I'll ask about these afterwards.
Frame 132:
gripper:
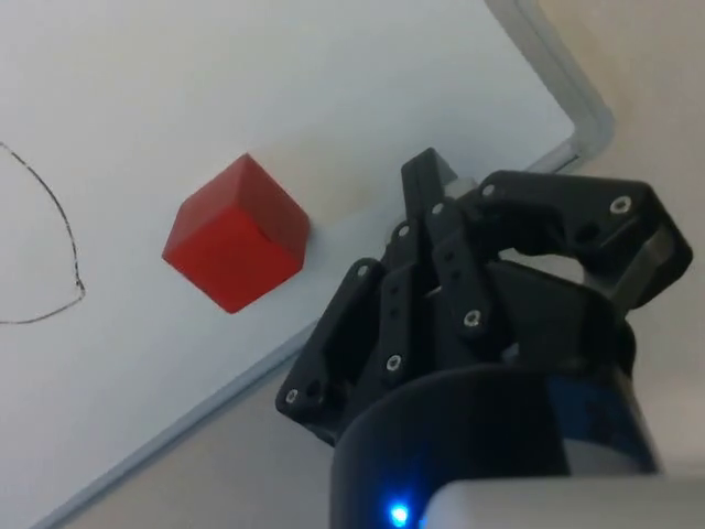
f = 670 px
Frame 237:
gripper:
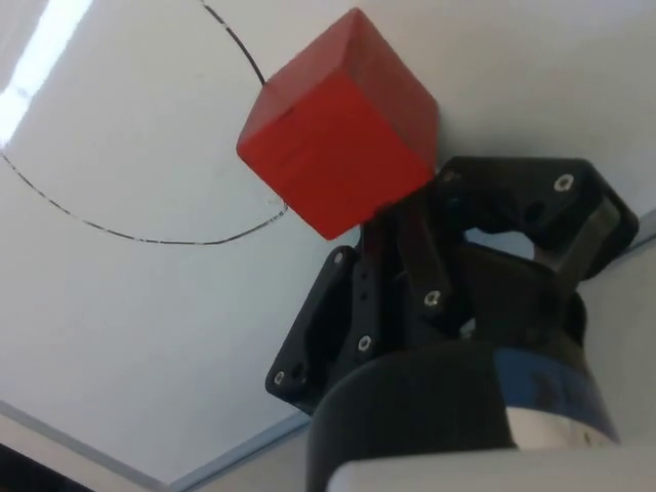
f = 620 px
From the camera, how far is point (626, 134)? 9.3 inches
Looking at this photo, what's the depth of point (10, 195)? 12.0 inches
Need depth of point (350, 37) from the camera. 7.8 inches
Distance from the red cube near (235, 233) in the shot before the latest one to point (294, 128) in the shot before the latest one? 2.6 inches
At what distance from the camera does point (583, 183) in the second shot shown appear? 6.2 inches
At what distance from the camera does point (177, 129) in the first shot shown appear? 13.2 inches
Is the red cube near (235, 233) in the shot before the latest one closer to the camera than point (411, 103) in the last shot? no
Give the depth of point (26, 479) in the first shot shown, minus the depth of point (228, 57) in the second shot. 10.5 inches
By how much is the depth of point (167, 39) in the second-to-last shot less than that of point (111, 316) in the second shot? 1.9 inches
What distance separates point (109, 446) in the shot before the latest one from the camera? 19.0 inches
